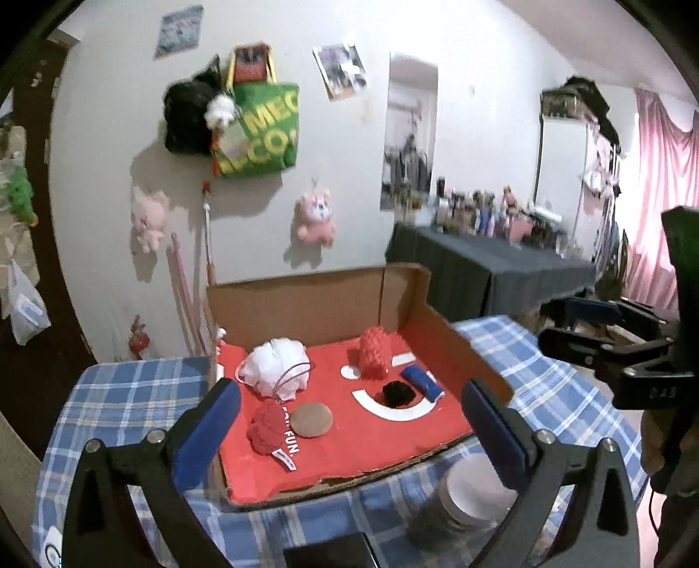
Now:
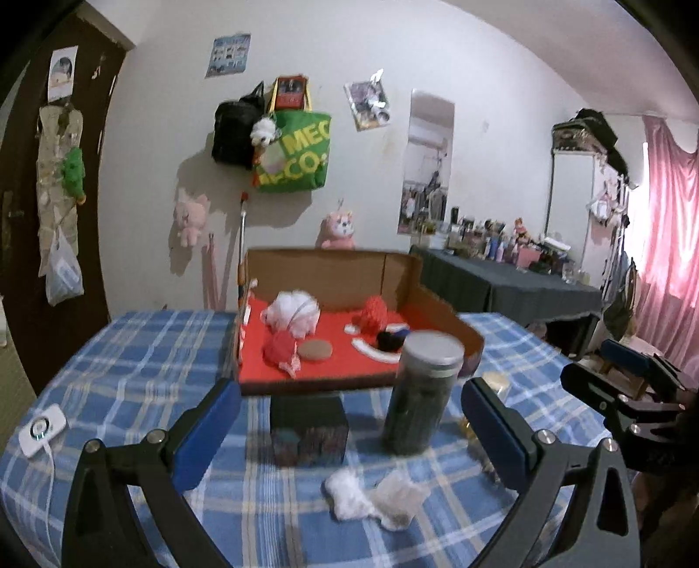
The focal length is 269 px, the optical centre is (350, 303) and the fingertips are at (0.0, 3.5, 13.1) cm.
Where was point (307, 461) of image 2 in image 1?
out of view
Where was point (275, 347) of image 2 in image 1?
[263, 437]
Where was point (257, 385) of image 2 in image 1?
[253, 504]
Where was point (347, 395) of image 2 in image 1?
[363, 490]
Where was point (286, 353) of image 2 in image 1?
[278, 439]
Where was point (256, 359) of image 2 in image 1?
[244, 453]
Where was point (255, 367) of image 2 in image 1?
[245, 467]
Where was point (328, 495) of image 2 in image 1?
out of view
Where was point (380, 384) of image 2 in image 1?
[398, 471]
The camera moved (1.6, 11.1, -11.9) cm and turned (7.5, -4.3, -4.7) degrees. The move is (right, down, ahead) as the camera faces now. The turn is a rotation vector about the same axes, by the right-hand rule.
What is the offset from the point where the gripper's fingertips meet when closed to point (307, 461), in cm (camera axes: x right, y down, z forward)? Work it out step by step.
Same point in image 1: out of view, so can't triangulate
Depth by eye ≈ 22.4 cm
Right of the camera ≈ -4.1 cm
Down from the camera ≈ 15.2 cm
From the fingertips = (right, down, depth) − fingertips = (-4.1, 15.2, 22.4) − (0.0, 3.5, 13.1) = (-4.1, 11.7, 9.3) cm
Between the fingers? no
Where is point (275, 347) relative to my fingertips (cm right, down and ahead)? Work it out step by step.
Same point in image 1: (263, 437)
Lens distortion: too large to triangulate
Depth by eye ≈ 36.9 cm
Right of the camera ≈ -10.7 cm
Down from the camera ≈ 6.3 cm
From the fingertips = (right, down, depth) − fingertips = (-10.7, 6.3, 36.9) − (0.0, 3.5, 13.1) = (-10.7, 2.8, 23.8) cm
Between the fingers? no
